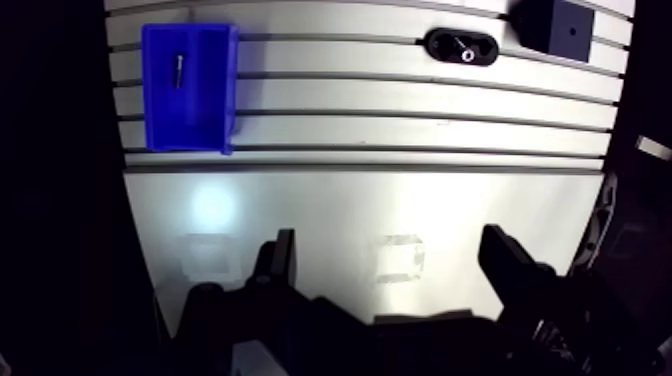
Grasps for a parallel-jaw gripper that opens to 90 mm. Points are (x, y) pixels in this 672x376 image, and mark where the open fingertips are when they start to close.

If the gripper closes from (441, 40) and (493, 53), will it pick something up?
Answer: Yes

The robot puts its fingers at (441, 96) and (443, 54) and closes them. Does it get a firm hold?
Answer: No

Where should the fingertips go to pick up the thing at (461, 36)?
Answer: [[463, 70], [464, 28]]

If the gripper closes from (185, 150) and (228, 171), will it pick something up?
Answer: No

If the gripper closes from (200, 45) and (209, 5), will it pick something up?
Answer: Yes

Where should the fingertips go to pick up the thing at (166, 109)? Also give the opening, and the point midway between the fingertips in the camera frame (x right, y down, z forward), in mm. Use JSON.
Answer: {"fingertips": [[136, 96], [176, 94]], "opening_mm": 55, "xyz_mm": [-200, -118, 425]}

